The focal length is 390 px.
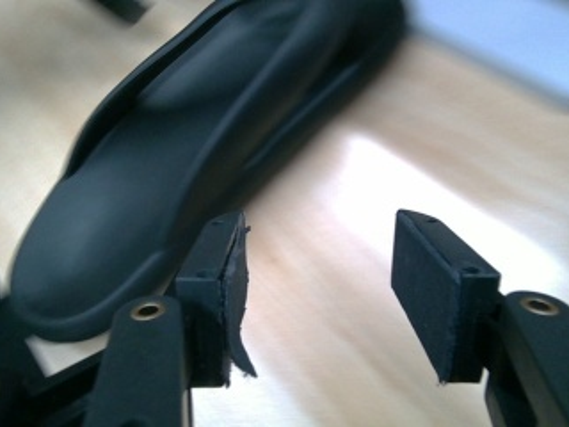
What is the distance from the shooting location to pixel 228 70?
220mm

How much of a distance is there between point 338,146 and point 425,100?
2.39 inches

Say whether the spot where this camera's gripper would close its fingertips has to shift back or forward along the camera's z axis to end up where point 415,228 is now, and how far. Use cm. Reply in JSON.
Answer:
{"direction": "back", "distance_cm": 2.2}

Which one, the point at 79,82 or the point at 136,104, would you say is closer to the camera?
the point at 136,104

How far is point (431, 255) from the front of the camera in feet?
0.264

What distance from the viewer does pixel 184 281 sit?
0.073 m

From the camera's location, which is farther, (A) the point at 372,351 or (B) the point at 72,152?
(B) the point at 72,152

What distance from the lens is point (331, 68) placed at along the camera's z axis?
21.1 cm

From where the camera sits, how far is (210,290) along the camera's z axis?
2.84 inches

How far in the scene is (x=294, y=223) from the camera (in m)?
0.209

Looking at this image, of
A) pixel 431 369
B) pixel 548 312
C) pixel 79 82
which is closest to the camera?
pixel 548 312

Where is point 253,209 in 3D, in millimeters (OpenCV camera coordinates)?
(-17, -2, 217)

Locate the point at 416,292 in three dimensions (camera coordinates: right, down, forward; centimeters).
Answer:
(3.1, 1.8, 9.0)

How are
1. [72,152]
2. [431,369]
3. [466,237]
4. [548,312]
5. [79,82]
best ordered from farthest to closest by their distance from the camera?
1. [79,82]
2. [72,152]
3. [466,237]
4. [431,369]
5. [548,312]

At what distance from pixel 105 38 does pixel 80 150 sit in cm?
13.7

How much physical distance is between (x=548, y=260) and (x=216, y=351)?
17.4 cm

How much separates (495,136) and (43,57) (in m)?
0.330

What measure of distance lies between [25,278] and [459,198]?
23.0cm

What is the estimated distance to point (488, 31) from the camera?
0.774 ft

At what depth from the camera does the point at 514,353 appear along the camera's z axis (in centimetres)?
6.3

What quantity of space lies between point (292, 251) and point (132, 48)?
209 millimetres

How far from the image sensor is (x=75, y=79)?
0.288 metres

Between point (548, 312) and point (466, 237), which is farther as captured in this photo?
point (466, 237)

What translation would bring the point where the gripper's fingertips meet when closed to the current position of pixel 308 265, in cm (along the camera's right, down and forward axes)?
(0.2, 2.0, 8.5)

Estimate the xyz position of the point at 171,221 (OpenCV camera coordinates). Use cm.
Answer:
(-5.1, 0.4, 17.7)

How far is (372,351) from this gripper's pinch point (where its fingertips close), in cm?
9.0

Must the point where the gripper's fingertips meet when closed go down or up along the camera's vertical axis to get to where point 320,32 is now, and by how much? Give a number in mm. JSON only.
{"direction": "up", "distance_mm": 95}
